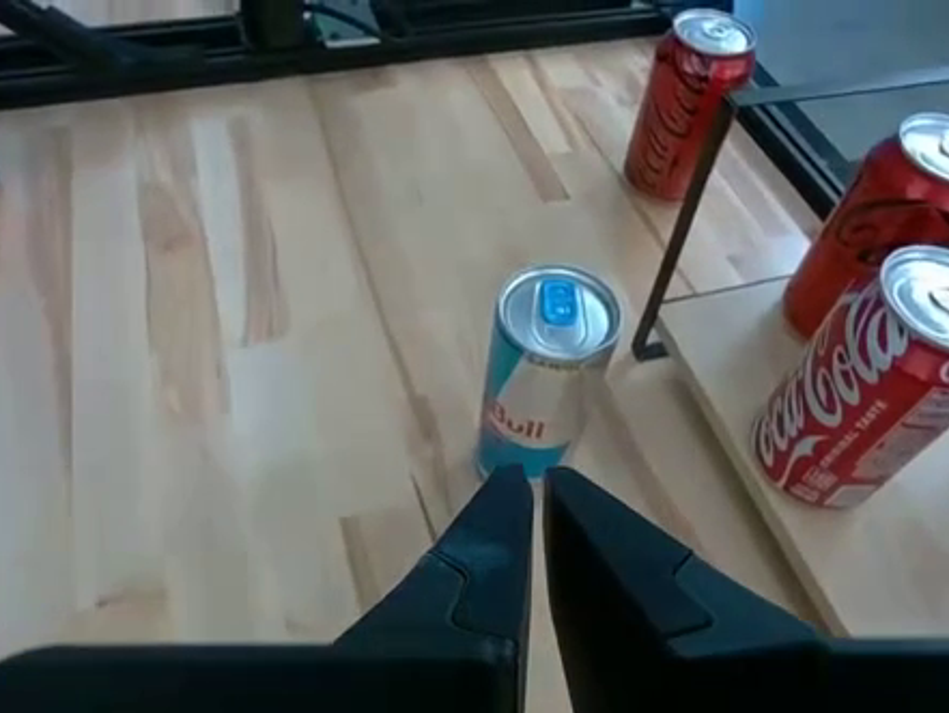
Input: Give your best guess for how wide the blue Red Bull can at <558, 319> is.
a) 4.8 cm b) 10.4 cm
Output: a
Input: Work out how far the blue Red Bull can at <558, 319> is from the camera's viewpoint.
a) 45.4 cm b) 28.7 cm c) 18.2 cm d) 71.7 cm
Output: b
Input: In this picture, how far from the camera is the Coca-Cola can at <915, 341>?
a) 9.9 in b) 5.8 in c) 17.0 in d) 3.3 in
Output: a
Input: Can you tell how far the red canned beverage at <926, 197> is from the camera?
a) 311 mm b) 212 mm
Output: a
